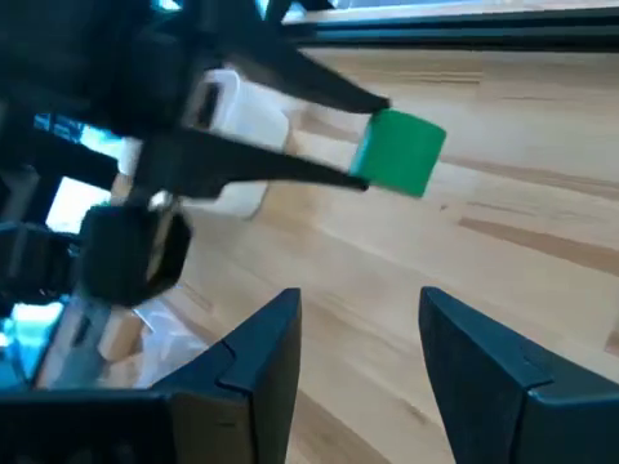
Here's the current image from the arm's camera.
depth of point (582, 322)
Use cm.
24 centimetres
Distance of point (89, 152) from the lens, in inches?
34 inches
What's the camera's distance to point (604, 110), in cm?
26 centimetres
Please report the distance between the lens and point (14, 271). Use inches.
18 inches
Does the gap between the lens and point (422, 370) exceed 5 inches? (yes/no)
Yes
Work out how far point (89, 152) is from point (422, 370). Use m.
0.82 metres
